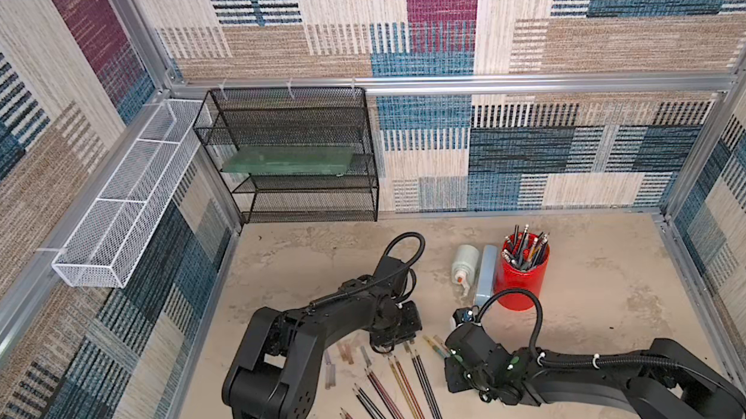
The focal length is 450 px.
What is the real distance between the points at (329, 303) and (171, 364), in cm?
53.8
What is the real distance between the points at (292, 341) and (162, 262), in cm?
54.4
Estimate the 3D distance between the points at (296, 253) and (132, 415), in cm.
49.2
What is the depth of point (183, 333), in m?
1.02
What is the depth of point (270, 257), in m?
1.16
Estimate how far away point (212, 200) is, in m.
1.17
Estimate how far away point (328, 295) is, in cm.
63.7
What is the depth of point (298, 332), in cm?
56.6
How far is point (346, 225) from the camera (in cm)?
122.5
